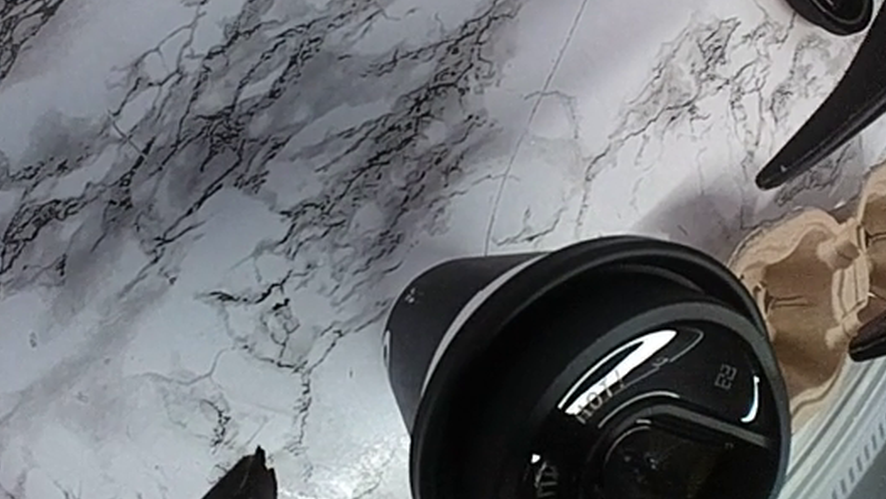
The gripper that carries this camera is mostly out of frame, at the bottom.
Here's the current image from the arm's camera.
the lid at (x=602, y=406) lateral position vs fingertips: 3 centimetres right
